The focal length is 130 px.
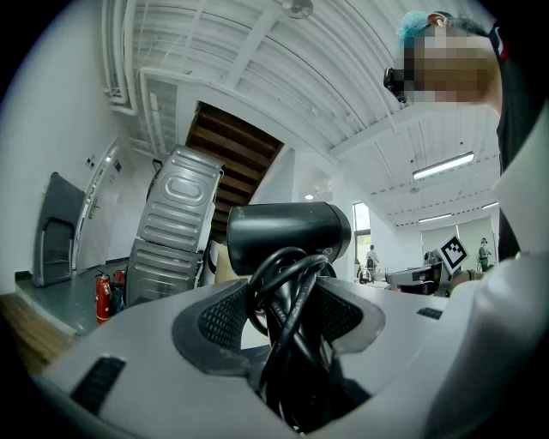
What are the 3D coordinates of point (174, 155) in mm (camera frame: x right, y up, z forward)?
(-862, 522, 863)

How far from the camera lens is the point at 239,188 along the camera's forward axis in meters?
2.102

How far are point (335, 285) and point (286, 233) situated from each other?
0.171 ft

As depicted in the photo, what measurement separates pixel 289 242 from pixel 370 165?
2.778 m

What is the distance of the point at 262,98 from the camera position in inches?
46.10

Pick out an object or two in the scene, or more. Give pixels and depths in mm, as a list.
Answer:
- matte black plastic hair dryer (289,232): 103 mm

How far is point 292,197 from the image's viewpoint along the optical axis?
1500mm

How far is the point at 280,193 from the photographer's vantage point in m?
1.744

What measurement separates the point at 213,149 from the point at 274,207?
203.8 centimetres

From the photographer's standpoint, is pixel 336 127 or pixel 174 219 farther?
pixel 336 127

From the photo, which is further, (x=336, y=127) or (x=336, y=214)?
(x=336, y=127)

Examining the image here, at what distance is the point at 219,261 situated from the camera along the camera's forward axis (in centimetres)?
102.3

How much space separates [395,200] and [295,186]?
324.6 cm

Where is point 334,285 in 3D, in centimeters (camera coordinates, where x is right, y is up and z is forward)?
(3.6, -4.3, 7.2)

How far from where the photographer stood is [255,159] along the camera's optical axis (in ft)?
6.066

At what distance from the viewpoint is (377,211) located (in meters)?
3.225

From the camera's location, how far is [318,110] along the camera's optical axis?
1.314 metres

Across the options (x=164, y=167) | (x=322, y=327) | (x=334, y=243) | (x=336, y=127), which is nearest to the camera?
(x=322, y=327)
